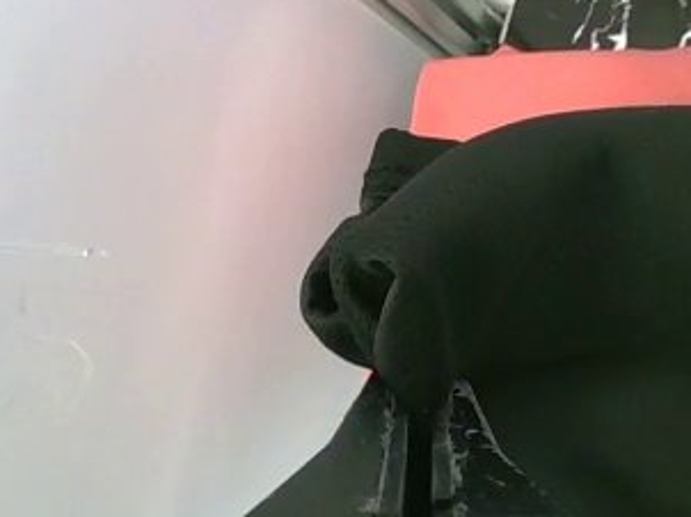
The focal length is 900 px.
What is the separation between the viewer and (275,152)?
1.378ft

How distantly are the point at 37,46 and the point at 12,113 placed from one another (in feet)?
0.083

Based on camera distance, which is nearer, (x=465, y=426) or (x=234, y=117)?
(x=465, y=426)

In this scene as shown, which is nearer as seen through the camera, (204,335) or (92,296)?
(92,296)

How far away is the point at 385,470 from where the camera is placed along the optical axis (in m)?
0.101

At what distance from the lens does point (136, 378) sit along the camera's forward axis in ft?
1.256

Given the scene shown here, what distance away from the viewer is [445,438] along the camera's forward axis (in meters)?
0.114

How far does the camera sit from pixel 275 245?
43.0cm

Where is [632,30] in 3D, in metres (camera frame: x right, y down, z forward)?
(0.137, -0.109, 0.417)

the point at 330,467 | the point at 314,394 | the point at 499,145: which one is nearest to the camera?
the point at 330,467

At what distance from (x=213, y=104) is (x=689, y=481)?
0.263 metres

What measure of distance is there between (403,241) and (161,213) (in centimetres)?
26.3

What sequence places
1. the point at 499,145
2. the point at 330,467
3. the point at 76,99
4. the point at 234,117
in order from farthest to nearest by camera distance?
the point at 234,117 > the point at 76,99 > the point at 499,145 > the point at 330,467

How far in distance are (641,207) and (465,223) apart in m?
0.054

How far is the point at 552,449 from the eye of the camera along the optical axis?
17.6 cm

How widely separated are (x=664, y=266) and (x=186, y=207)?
0.248m

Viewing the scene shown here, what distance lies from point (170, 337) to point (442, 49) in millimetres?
215

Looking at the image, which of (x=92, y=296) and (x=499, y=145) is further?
(x=92, y=296)

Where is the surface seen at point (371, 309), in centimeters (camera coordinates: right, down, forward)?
(0.4, 0.8, 13.2)

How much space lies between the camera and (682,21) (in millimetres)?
401

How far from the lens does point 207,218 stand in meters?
0.396

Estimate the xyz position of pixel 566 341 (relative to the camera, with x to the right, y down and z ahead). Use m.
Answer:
(0.044, 0.017, 0.173)

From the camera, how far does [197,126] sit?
0.385 metres
